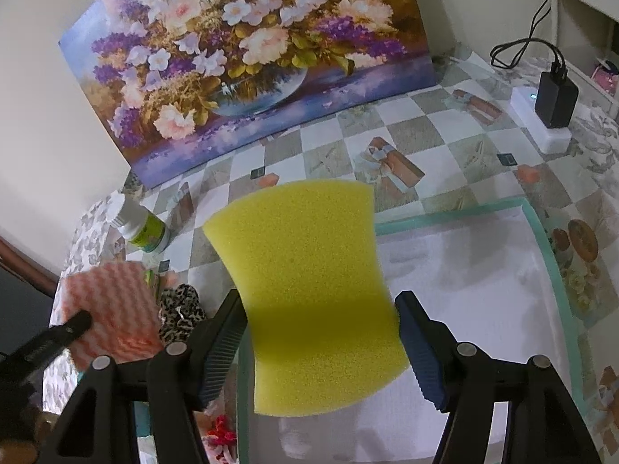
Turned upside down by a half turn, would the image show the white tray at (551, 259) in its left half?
Yes.
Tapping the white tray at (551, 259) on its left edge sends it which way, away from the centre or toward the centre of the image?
Away from the centre.
